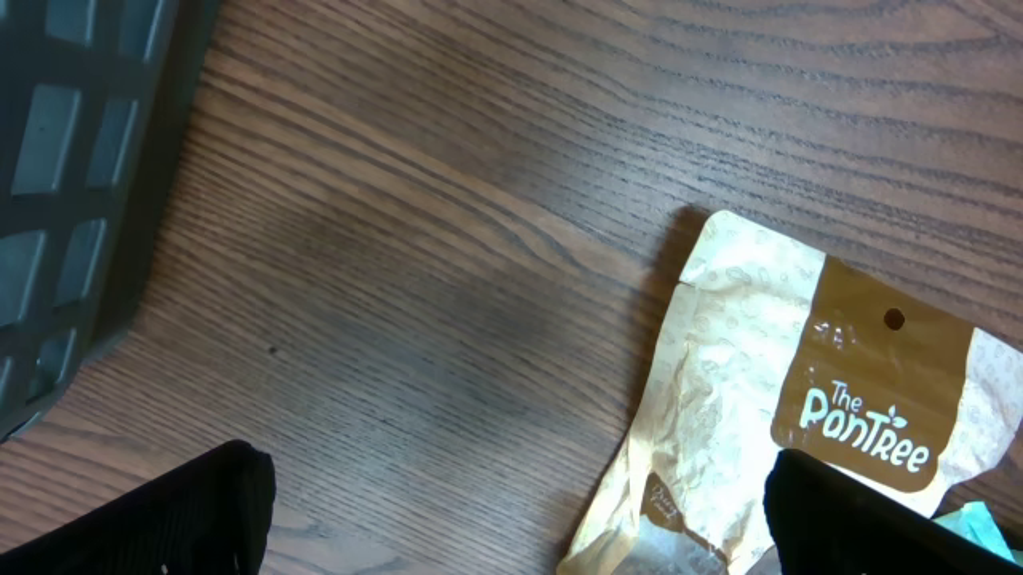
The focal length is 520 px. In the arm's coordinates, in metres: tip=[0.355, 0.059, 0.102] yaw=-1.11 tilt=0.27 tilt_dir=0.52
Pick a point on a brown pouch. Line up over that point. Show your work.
Brown pouch: pixel (816, 364)
Spot straight below the gripper: (515, 323)
Offset right in the picture ≈ 0.102 m
Offset up in the picture ≈ -0.005 m
Picture right, in the arm's axes = (cos(yaw), sin(yaw)) = (cos(-1.11), sin(-1.11)) = (0.445, -0.896)
Picture up, in the arm's axes = (-sin(yaw), cos(yaw)) = (0.896, 0.445)
Move = offset right · picture right + offset up · picture up = 0.102 · (0.445, -0.896) + (-0.005) · (0.896, 0.445) = (0.041, -0.094) m
New position = tip + move = (0.355, 0.059) + (0.041, -0.094) = (0.396, -0.035) m
Length of the move = √(0.041² + (-0.094)²) = 0.103 m
Lined up before the move (within 0.02 m)? 0.103 ≥ 0.02, so no
